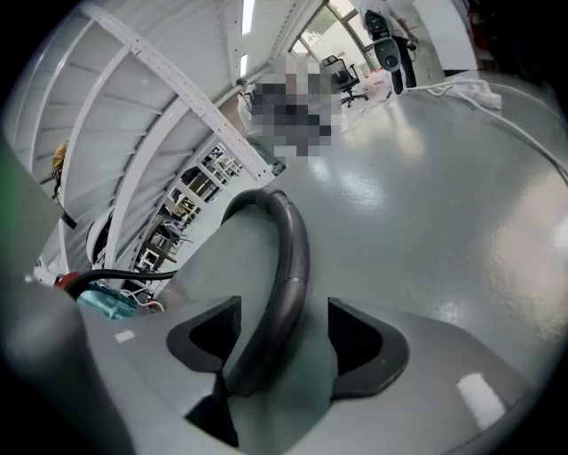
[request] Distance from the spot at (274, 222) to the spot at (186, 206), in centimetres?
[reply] 434.9
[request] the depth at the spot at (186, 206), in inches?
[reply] 134.8
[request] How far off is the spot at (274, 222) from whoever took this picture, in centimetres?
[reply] 24.3
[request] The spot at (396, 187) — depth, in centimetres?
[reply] 13.2
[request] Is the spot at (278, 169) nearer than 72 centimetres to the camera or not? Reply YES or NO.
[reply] NO.
